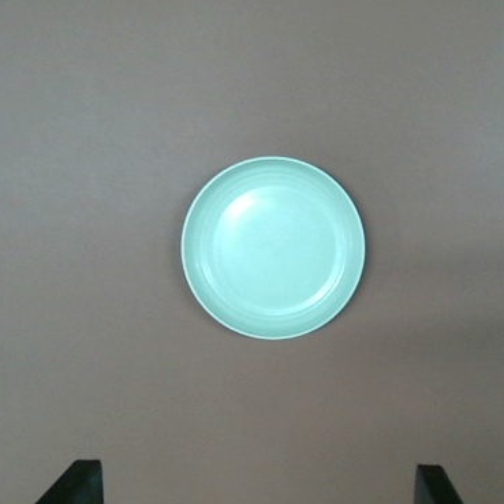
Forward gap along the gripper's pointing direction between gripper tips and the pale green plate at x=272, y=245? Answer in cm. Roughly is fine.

44

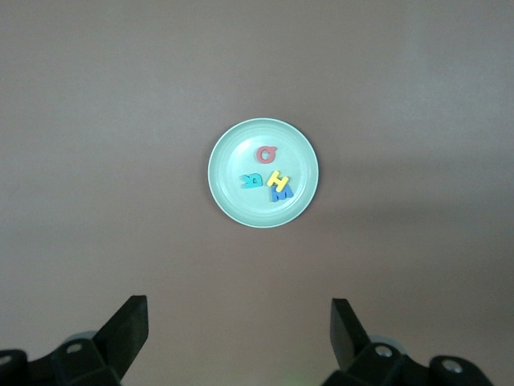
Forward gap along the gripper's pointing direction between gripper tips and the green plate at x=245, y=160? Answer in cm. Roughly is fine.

42

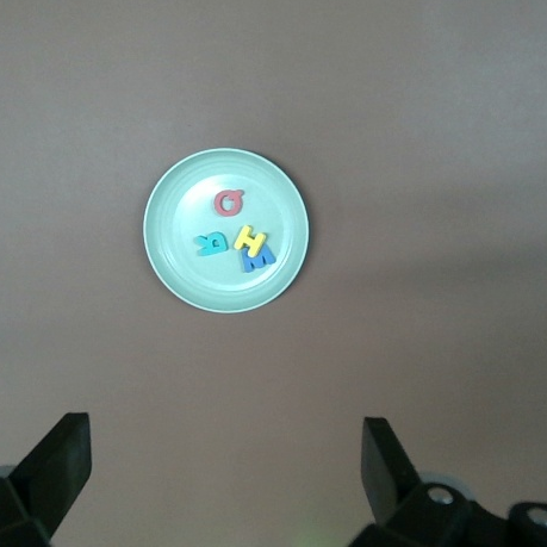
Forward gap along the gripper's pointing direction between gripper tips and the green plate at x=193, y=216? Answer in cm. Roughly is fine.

42

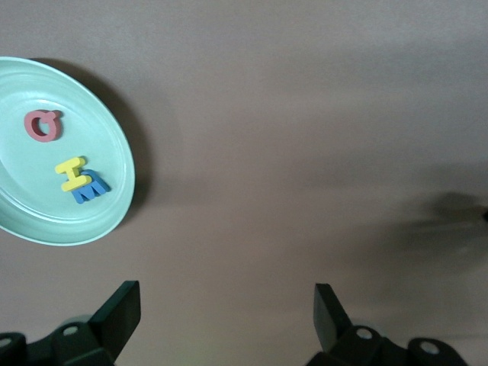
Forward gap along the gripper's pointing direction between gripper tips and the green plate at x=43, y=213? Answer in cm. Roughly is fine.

18

